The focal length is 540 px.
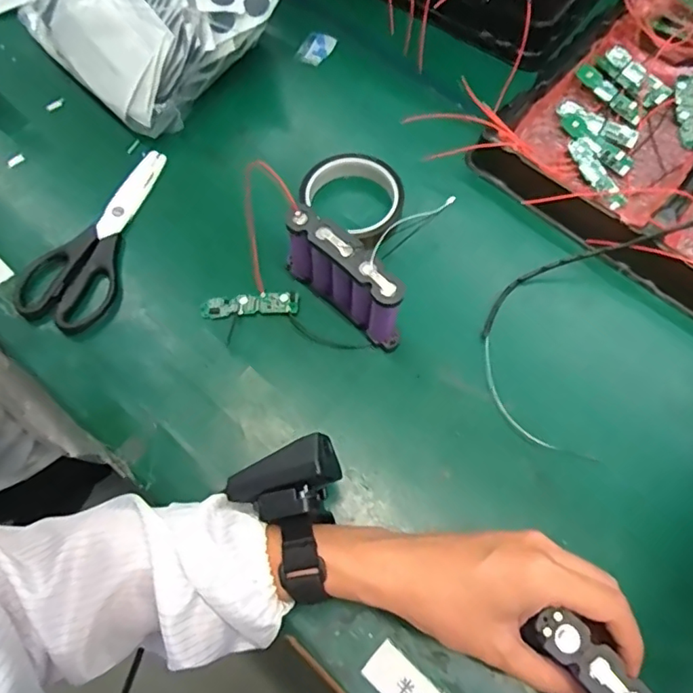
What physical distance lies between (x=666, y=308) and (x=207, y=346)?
0.393m

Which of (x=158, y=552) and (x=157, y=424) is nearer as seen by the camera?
(x=158, y=552)

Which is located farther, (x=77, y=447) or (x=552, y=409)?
(x=77, y=447)

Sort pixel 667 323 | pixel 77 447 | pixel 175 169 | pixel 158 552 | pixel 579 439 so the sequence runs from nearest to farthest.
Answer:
1. pixel 158 552
2. pixel 579 439
3. pixel 667 323
4. pixel 175 169
5. pixel 77 447

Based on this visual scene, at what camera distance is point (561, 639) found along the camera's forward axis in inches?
11.68

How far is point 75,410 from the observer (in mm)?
437

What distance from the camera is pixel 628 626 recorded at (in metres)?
0.297

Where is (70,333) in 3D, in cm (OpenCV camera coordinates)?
(-23.1, -1.1, 45.4)

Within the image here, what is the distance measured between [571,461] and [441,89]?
39.1 cm

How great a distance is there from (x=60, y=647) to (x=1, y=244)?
16.15 inches

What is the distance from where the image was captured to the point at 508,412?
0.424 m

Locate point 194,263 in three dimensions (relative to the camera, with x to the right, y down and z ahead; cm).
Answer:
(-13.5, -7.4, 48.0)

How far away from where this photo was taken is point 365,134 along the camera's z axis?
559mm

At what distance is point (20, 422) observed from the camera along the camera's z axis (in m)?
0.665

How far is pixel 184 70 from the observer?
519 mm

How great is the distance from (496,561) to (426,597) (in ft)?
0.146

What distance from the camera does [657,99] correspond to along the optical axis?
550 millimetres

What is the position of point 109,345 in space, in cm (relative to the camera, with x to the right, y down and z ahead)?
(-19.7, -0.1, 45.1)

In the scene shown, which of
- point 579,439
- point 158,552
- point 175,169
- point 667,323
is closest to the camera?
point 158,552

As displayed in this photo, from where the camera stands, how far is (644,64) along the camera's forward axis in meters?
0.564

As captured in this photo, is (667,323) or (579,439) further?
(667,323)

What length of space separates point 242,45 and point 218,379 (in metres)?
0.337

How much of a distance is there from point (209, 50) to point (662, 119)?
453 mm
